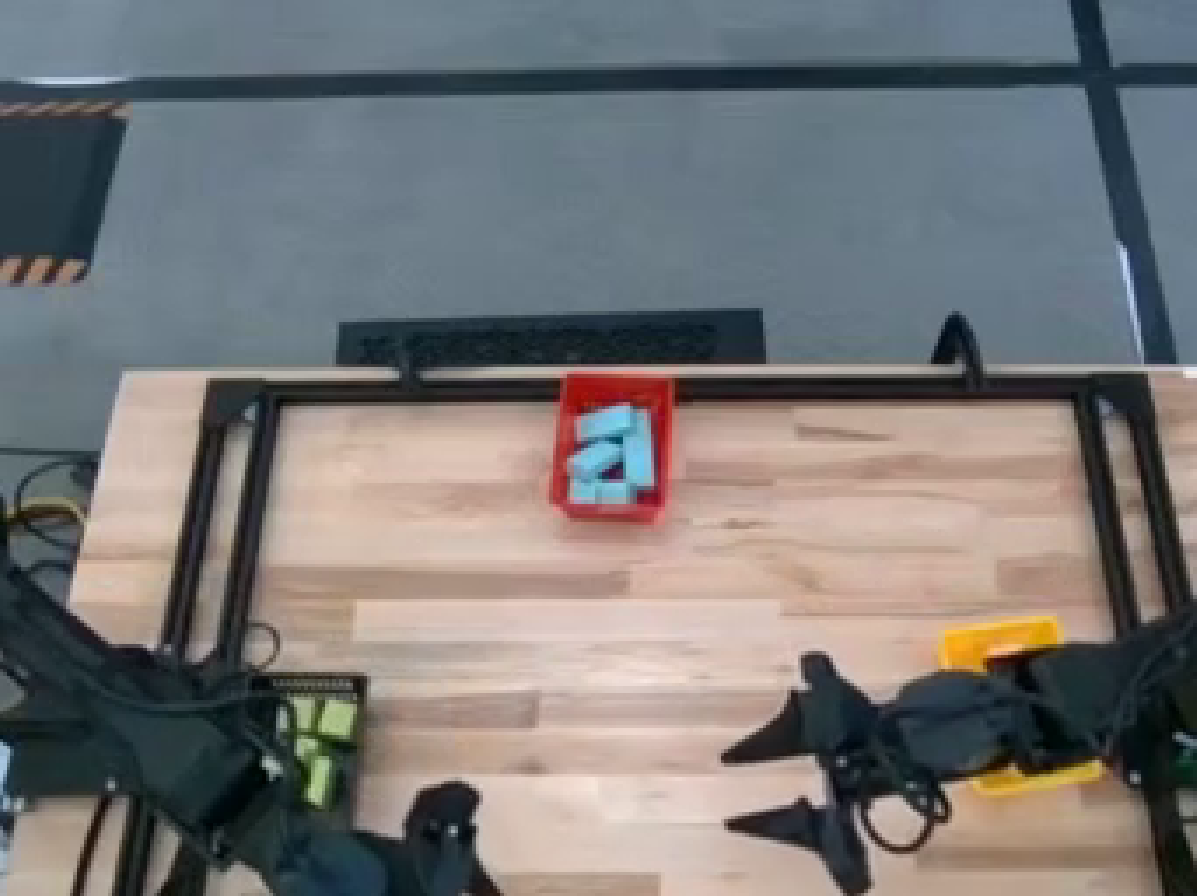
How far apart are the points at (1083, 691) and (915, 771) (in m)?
0.13
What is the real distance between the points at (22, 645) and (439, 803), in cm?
29.6
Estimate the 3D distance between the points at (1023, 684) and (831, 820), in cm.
16.4
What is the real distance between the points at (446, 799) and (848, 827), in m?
0.29
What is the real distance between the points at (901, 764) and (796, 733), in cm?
10.0
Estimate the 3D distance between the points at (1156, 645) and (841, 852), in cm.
24.7
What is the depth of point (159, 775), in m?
0.69
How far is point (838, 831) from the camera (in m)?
0.75
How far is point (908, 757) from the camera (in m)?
0.77
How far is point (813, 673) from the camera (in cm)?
84.5
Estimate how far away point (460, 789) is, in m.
0.82
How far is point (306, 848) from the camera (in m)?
0.66
